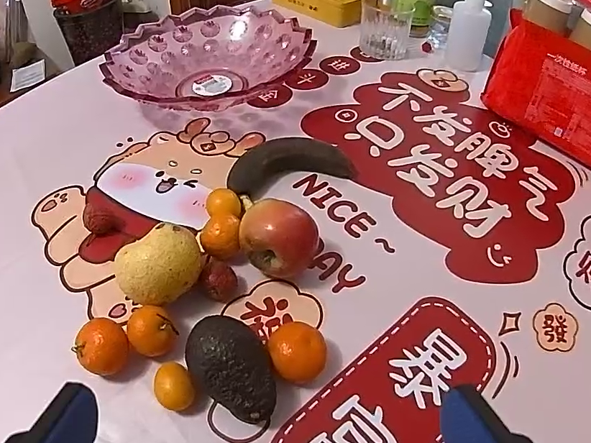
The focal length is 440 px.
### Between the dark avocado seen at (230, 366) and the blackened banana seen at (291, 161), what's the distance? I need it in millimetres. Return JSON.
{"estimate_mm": 243}

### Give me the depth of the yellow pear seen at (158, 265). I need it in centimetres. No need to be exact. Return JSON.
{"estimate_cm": 32}

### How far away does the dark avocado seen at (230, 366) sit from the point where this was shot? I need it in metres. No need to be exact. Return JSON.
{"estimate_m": 0.29}

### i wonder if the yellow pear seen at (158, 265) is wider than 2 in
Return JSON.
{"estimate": true}

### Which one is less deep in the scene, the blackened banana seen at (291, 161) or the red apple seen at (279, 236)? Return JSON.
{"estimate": "red apple"}

